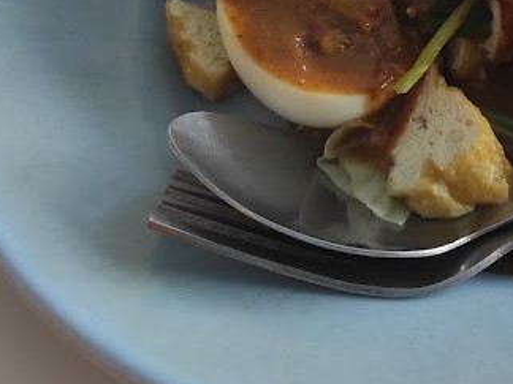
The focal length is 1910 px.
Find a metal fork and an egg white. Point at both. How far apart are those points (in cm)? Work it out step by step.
Metal fork: pixel (407, 277), depth ≈ 36.0 cm
Egg white: pixel (287, 89), depth ≈ 40.0 cm
Gap across the image ≈ 4.3 cm
Depth gap = 40.0 - 36.0 = 4.0 cm
Distance = sqrt(gap across the image^2 + depth gap^2) = sqrt(4.3^2 + 4.0^2) = 5.9 cm
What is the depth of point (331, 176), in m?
0.386
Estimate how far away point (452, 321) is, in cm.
34.9
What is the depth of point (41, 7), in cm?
41.3
